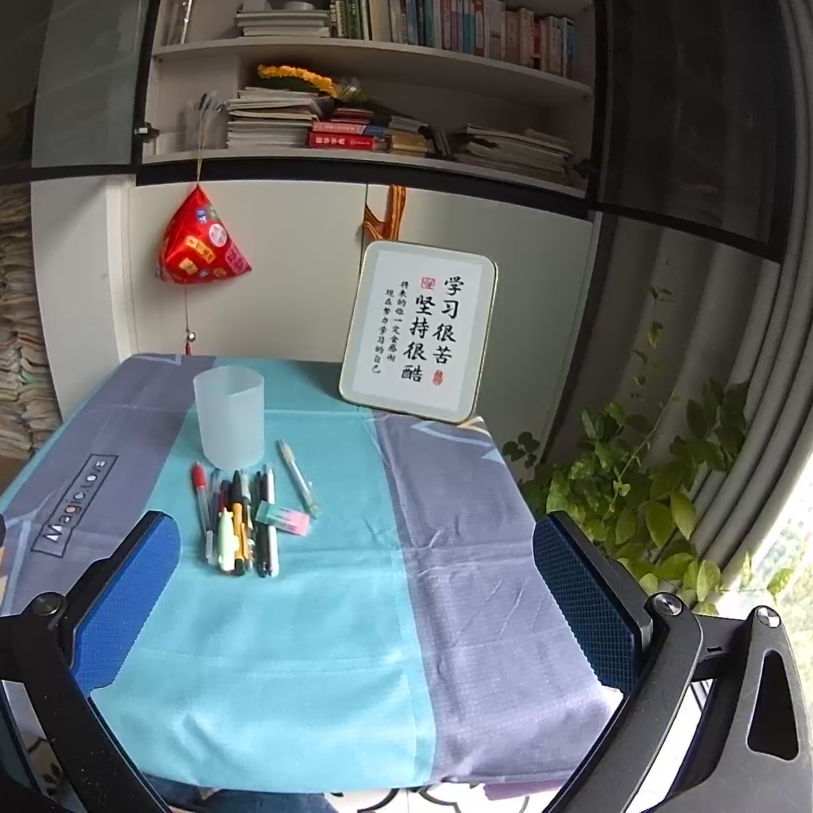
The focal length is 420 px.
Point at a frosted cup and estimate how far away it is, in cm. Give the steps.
Pixel: (237, 428)
Endpoints: (198, 418), (263, 418)
Span in the image = 263 - 198 = 65 px
True span ≈ 7.1 cm
Distance from the camera = focal length * true span / span in the image = 420 * 7.1 / 65 = 45.9 cm
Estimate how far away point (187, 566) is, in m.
0.321
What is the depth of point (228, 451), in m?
0.438
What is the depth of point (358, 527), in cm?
38.9
